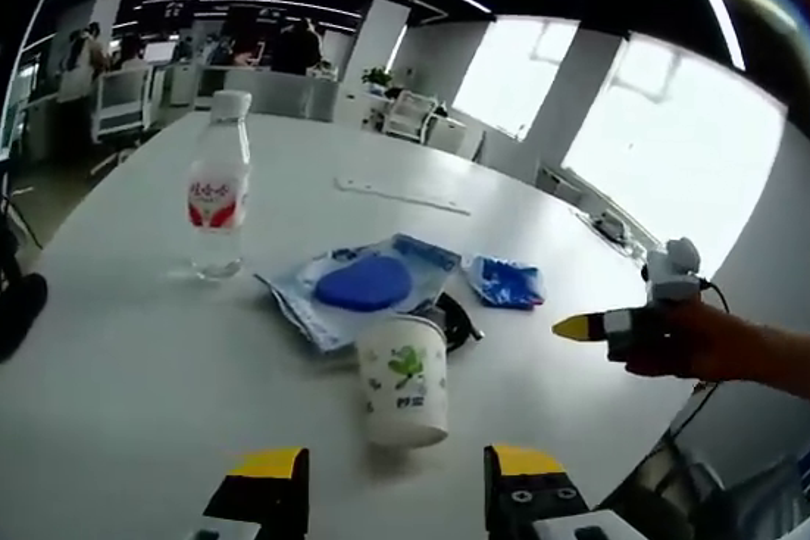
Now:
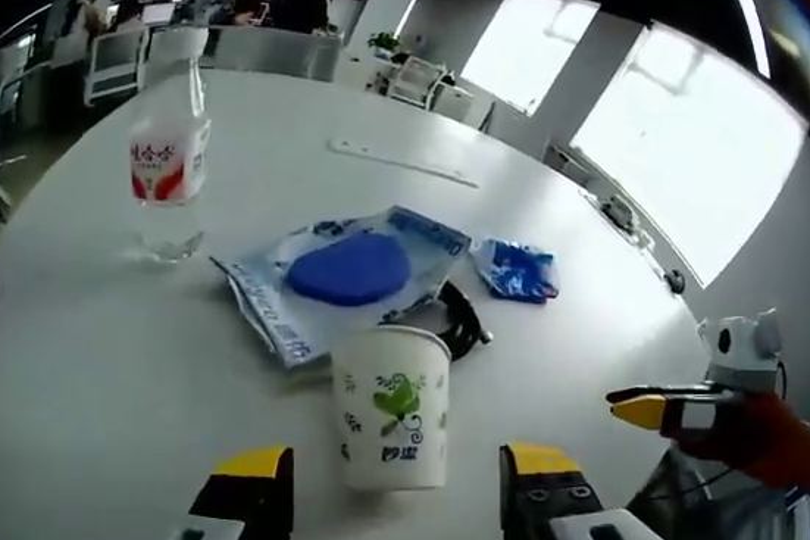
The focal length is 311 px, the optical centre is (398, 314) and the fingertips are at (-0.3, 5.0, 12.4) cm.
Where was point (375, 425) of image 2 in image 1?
[391, 383]
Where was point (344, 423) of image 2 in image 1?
[368, 387]
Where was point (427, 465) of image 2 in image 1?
[431, 411]
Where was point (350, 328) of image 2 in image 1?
[367, 326]
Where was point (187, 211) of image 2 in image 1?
[232, 238]
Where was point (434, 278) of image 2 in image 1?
[432, 289]
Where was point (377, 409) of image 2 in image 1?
[392, 372]
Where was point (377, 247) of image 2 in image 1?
[384, 267]
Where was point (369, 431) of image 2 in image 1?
[386, 387]
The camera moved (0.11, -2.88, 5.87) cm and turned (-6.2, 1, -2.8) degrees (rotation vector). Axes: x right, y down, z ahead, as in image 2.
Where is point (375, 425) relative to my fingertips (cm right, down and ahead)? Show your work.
Same point in image 1: (391, 383)
Lens distortion: small
Without the rotation = (391, 383) rotated by (6.2, -1, 2.8) degrees = (383, 348)
Shift in y = 348 - 425 = -77 px
Pixels from centre = 348 - 314 = 34 px
Depth = (focal length * move down - pixels from centre * move ahead) / shift = (311 * (-2.88) - 34 * 5.87) / (-77) = (-895.68 - 199.58) / (-77) = -1095.26 / (-77) = 14.2 cm
Right of the camera ≈ -1.1 cm
Down from the camera ≈ 5.4 cm
Offset = (right, down, depth) - fingertips = (-1.1, 5.4, 14.2) - (-0.3, 5.0, 12.4) = (-0.8, 0.4, 1.8) cm
Between the fingers? no
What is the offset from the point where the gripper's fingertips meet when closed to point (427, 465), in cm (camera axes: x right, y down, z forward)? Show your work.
Same point in image 1: (431, 411)
Lens distortion: too large to triangulate
Estimated depth ≈ 13.0 cm
Right of the camera ≈ 1.3 cm
Down from the camera ≈ 6.9 cm
Offset = (right, down, depth) - fingertips = (1.3, 6.9, 13.0) - (-0.3, 5.0, 12.4) = (1.6, 1.9, 0.6) cm
Between the fingers? no
